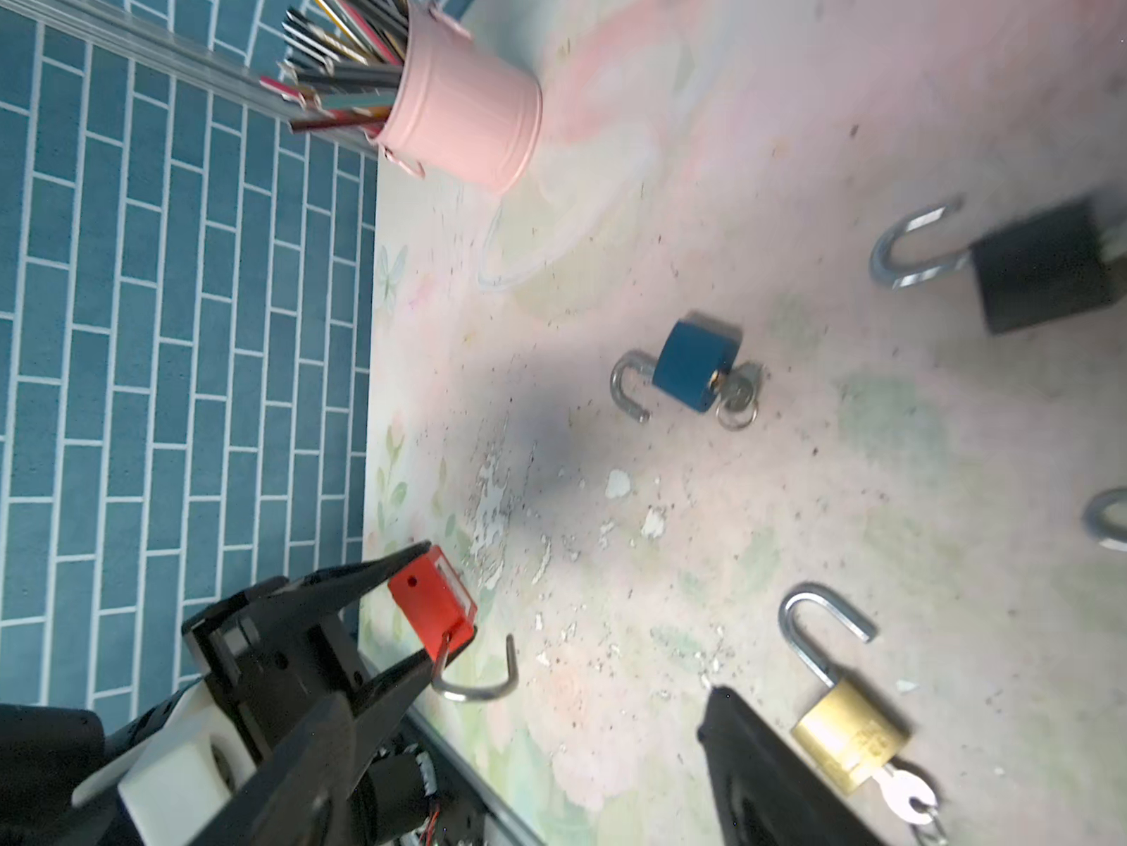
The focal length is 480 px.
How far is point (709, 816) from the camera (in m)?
0.247
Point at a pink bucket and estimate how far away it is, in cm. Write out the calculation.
Location: (464, 121)
Edge pixels: (400, 83), (540, 121)
Size in pixels = √((540 - 400)² + (121 - 83)²) = 145 px
Real size ≈ 11.4 cm
Distance = focal length × real size / size in pixels = 480 × 11.4 / 145 = 37.7 cm
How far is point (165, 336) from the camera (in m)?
0.608
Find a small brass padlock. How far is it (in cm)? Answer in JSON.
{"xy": [844, 732], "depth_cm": 19.3}
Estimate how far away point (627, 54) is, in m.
0.317
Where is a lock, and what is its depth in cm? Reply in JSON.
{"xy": [694, 371], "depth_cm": 25.0}
